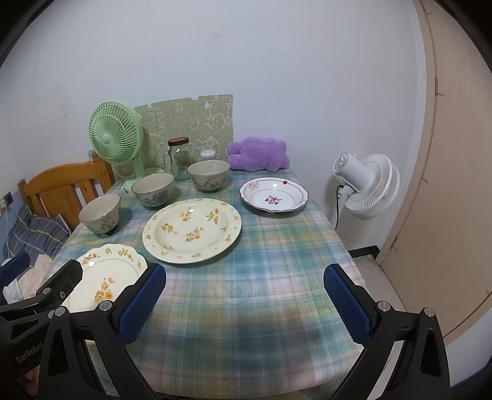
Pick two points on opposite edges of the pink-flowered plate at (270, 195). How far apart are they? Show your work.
Actual size ≈ 17.4 cm
Edge pixels: (240, 195), (307, 195)
Apparent size = 307 - 240 = 67 px
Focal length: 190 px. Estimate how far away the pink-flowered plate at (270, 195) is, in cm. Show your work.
Depth = focal length * actual size / apparent size = 190 * 17.4 / 67 = 49.3 cm
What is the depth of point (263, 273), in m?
0.311
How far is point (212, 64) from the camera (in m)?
0.521
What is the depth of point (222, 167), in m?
0.566
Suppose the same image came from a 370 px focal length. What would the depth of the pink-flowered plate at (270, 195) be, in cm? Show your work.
Depth = focal length * actual size / apparent size = 370 * 17.4 / 67 = 96.1 cm
